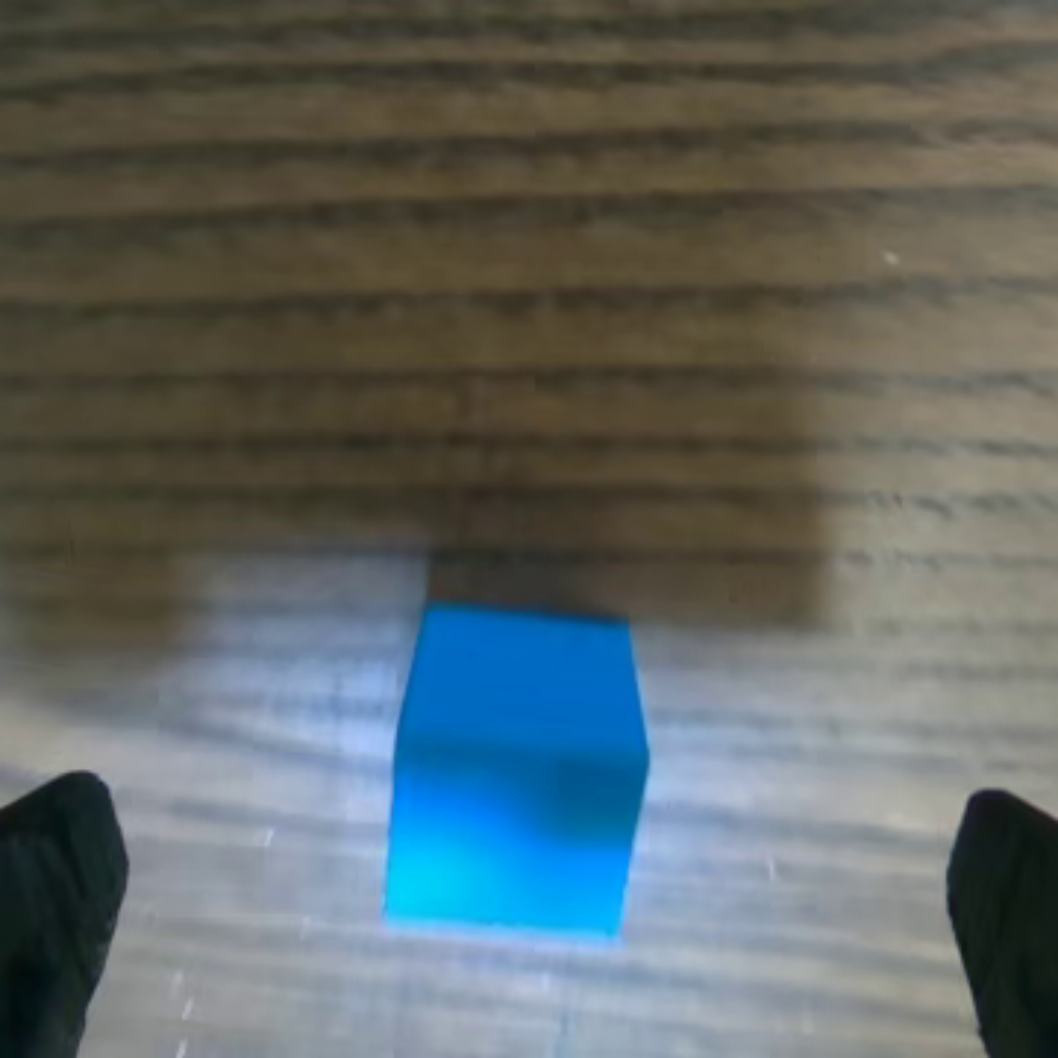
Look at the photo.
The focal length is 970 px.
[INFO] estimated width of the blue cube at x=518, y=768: 2.6cm
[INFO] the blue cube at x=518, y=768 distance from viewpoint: 9.9cm
